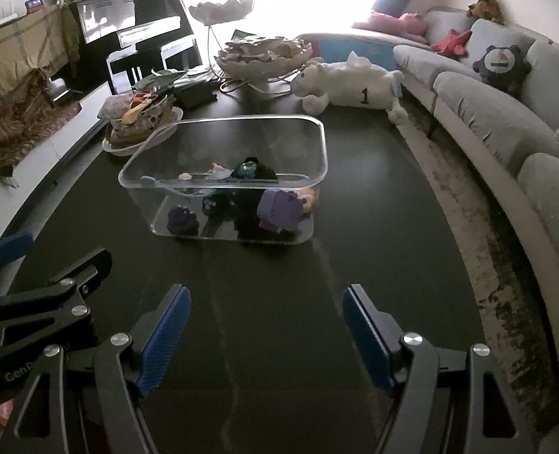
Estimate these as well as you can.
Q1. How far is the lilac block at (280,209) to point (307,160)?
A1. Approximately 13.5 centimeters

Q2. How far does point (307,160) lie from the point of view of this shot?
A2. Approximately 36.1 centimeters

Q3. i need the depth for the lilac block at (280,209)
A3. Approximately 25.7 centimeters

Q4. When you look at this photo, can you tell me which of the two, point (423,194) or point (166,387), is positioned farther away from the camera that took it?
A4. Point (423,194)

